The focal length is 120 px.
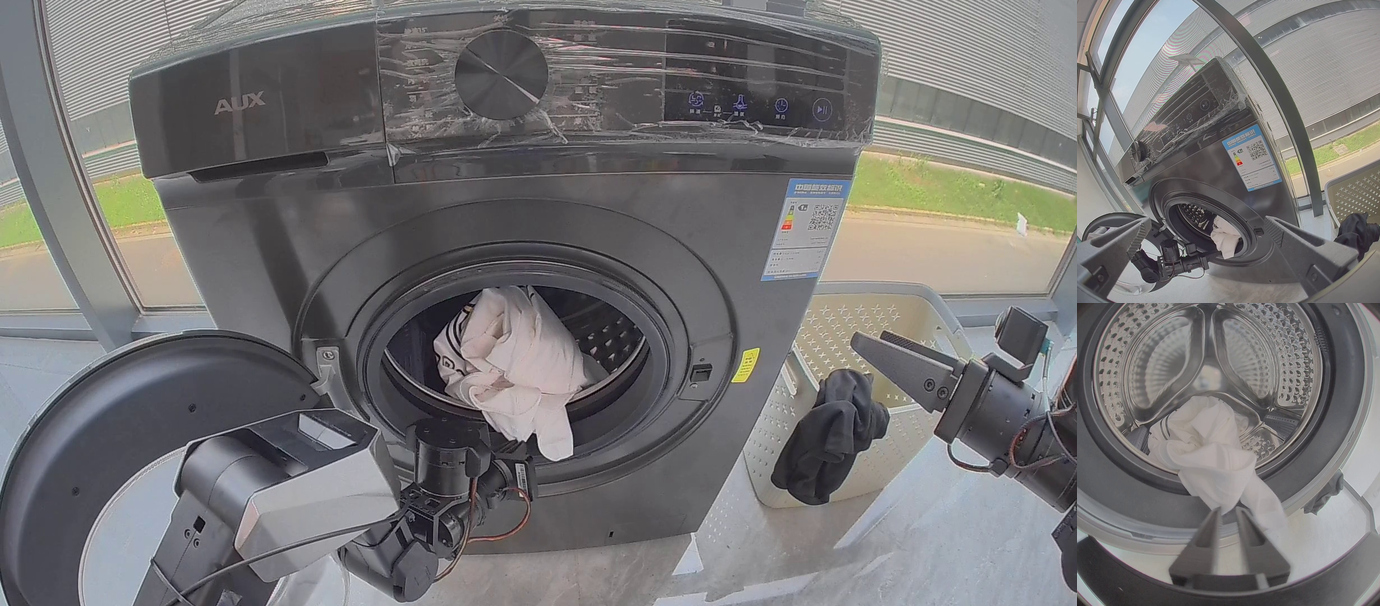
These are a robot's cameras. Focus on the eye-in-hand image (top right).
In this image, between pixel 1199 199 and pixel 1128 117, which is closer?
pixel 1199 199

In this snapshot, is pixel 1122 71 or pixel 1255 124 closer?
pixel 1255 124

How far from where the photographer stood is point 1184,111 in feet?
0.67

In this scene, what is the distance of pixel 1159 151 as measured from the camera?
0.823 ft

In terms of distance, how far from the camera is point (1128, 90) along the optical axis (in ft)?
3.10

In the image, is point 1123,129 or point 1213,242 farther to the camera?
point 1123,129

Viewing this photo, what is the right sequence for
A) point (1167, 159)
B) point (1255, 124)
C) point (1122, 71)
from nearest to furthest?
point (1255, 124), point (1167, 159), point (1122, 71)

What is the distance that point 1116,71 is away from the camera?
0.91 metres

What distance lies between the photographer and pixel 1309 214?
657 millimetres

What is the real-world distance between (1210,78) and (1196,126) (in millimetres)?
82

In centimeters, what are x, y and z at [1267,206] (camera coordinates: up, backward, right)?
(-11.2, -23.7, 8.3)

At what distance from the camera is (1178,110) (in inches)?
8.15

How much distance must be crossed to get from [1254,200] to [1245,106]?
181 mm

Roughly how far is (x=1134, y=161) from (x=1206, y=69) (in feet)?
1.10

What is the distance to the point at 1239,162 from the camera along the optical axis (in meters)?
0.21

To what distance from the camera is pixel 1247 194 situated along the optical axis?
0.24 m

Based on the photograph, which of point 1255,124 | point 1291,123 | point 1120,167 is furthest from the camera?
point 1291,123

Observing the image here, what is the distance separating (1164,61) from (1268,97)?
794 millimetres

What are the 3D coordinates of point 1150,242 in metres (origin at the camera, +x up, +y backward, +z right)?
(-0.377, -0.351, -0.305)

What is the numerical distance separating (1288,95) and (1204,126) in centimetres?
46.7

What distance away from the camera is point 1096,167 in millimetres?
2323

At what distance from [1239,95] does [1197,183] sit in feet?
0.68

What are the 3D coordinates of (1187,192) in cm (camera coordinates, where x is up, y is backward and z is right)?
(-11.2, -30.3, -11.0)
